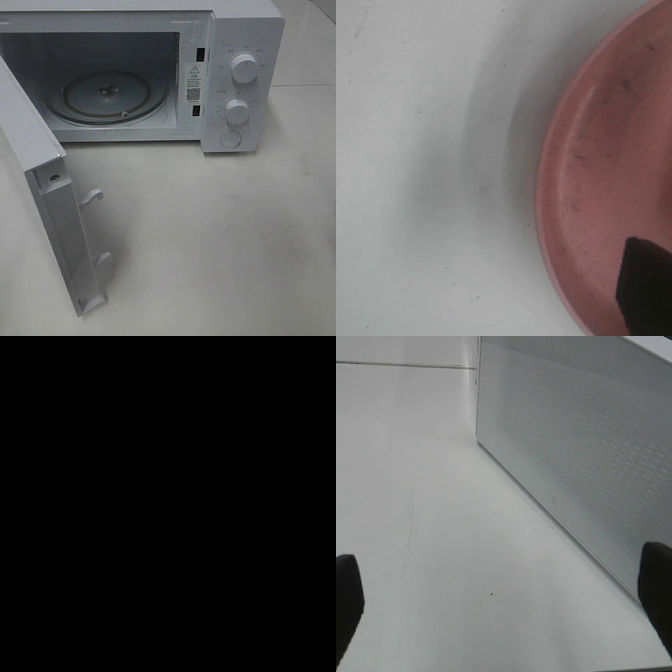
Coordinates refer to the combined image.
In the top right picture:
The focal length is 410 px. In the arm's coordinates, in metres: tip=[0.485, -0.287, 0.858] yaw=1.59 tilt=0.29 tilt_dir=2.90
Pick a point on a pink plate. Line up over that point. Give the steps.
Pink plate: pixel (601, 195)
Going straight down, the gripper lands at: (451, 208)
Offset right in the picture ≈ 0.078 m
Offset up in the picture ≈ 0.007 m
Picture right, in the arm's axes = (cos(yaw), sin(yaw)) = (cos(1.59), sin(1.59)) = (-0.019, 1.000)
Picture up, in the arm's axes = (-sin(yaw), cos(yaw)) = (-1.000, -0.019)
Move = offset right × picture right + offset up × picture up = 0.078 × (-0.019, 1.000) + 0.007 × (-1.000, -0.019) = (-0.008, 0.078) m
New position = tip + move = (0.485, -0.287) + (-0.008, 0.078) = (0.477, -0.209) m
Distance to move = √((-0.008)² + 0.078²) = 0.078 m
Lined up before moving (within 0.02 m)? 0.078 ≥ 0.02, so no
